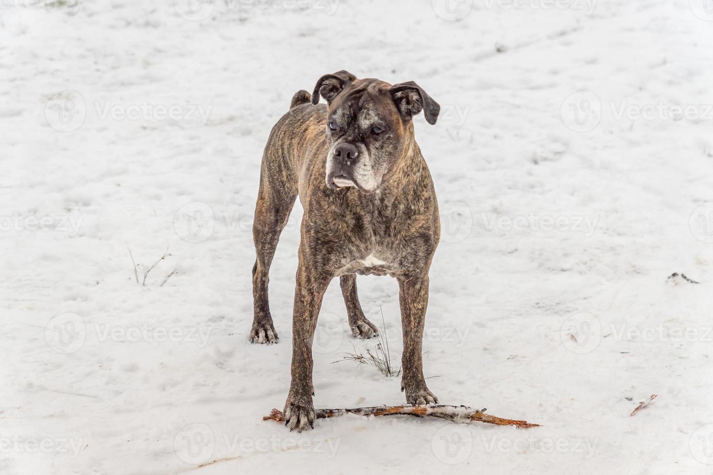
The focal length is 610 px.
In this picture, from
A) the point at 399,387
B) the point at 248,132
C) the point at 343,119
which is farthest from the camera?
the point at 248,132

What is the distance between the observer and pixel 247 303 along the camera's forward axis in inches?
209

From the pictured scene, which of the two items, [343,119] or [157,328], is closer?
[343,119]

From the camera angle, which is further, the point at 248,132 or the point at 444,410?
the point at 248,132

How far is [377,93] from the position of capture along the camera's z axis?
343 cm

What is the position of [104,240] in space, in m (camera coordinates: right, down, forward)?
(-2.44, 0.03, 5.91)

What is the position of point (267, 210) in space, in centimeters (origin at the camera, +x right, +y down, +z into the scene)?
(-71, -22, 485)

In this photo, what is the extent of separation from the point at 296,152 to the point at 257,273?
3.43 ft

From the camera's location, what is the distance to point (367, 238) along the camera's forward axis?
354 cm

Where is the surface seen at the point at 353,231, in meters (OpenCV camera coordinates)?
(-0.02, -0.04, 3.54)

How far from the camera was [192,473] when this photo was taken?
10.3 feet

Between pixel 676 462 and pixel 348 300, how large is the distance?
2.52 m

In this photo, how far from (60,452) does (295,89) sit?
20.4 feet

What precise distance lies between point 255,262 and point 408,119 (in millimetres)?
2092

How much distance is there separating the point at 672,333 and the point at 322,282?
2.58 m

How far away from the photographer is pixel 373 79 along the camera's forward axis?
141 inches

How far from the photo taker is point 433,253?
3701mm

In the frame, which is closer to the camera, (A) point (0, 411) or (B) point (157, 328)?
(A) point (0, 411)

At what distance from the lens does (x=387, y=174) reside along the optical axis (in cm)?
346

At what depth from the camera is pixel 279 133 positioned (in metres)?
4.94

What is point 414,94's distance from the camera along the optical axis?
3473 millimetres

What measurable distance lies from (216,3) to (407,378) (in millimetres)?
8485

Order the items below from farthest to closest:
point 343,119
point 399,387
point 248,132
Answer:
point 248,132 → point 399,387 → point 343,119
